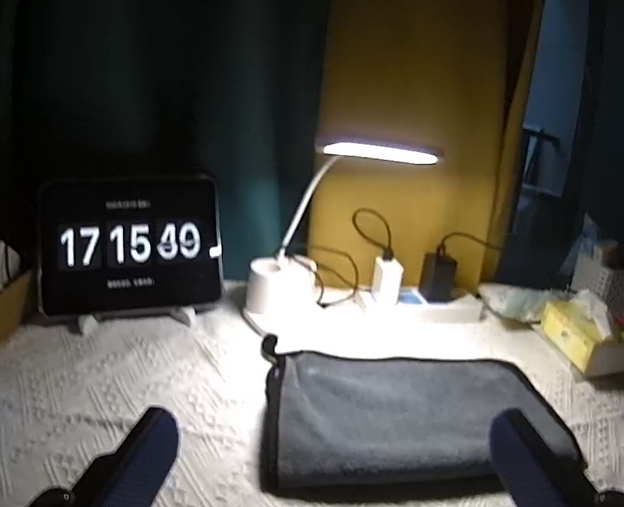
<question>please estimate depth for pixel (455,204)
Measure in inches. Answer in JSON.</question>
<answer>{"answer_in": 23.0}</answer>
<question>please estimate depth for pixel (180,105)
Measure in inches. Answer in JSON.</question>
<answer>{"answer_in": 21.3}</answer>
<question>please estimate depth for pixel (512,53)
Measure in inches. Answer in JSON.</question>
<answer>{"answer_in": 19.2}</answer>
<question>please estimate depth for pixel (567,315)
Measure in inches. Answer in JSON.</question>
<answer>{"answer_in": 18.9}</answer>
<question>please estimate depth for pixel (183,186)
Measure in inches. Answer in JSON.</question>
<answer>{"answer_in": 21.7}</answer>
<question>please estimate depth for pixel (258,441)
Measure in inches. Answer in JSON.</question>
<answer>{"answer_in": 13.2}</answer>
